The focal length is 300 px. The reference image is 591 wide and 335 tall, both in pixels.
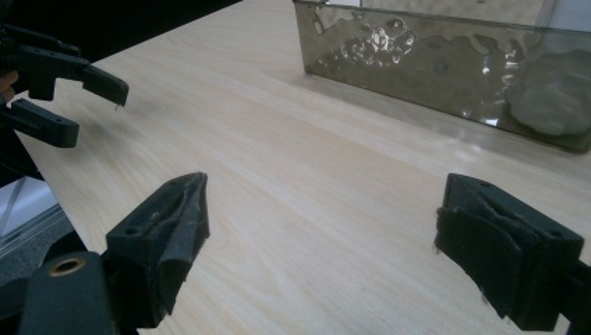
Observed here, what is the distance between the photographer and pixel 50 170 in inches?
11.13

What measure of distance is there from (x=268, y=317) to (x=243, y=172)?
115mm

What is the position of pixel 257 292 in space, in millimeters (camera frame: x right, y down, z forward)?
(-21, 70, 170)

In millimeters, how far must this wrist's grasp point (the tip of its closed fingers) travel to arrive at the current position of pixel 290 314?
85

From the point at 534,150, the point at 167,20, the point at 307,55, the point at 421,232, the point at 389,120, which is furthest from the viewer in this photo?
the point at 167,20

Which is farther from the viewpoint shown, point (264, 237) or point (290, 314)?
point (264, 237)

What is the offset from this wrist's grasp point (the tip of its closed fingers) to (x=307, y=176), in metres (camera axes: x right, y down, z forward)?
(0.000, 0.000, 0.116)

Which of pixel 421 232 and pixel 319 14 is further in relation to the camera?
pixel 319 14

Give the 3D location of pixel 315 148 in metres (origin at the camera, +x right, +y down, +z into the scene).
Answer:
(0.017, -0.015, 0.250)

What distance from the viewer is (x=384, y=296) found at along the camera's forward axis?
0.519ft

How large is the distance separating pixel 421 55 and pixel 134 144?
0.884ft

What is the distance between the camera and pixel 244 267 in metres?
0.182

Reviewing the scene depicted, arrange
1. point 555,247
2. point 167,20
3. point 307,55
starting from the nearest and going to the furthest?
1. point 555,247
2. point 307,55
3. point 167,20

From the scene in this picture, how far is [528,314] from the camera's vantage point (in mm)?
67

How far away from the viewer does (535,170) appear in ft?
0.659

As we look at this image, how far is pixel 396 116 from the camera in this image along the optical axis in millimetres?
263

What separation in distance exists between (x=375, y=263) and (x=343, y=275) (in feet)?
0.065

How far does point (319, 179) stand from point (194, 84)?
0.230m

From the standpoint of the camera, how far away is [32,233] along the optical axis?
1.197 m

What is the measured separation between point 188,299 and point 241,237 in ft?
0.153

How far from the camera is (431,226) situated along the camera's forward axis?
0.183m

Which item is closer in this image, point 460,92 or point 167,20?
point 460,92

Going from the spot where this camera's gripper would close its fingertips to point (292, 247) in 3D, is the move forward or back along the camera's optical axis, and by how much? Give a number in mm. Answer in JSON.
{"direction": "forward", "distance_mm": 75}

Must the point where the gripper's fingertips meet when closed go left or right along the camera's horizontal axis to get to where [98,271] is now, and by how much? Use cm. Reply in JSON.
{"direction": "left", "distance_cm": 4.8}

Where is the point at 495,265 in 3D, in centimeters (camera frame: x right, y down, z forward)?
(4.9, 2.4, 7.4)

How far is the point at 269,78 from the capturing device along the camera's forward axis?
1.145 feet

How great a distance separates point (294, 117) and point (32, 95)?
23.6cm
